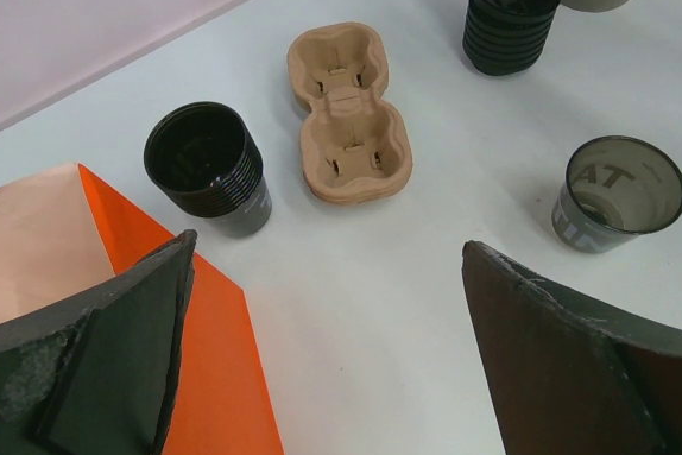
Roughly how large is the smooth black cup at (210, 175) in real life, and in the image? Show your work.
Physical span ≈ 13.9 cm
Edge pixels: (176, 111), (242, 236)
Span in the image = √((242 − 176)² + (236 − 111)²) = 141 px
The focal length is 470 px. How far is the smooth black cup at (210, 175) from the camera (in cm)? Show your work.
Distance from the camera = focal length × physical span ÷ span in the image = 470 × 13.9 ÷ 141 = 46.3 cm
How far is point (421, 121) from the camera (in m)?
0.525
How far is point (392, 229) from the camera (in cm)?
47.4
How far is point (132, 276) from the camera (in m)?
0.113
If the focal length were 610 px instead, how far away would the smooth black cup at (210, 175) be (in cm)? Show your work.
Distance from the camera = focal length × physical span ÷ span in the image = 610 × 13.9 ÷ 141 = 60.1 cm
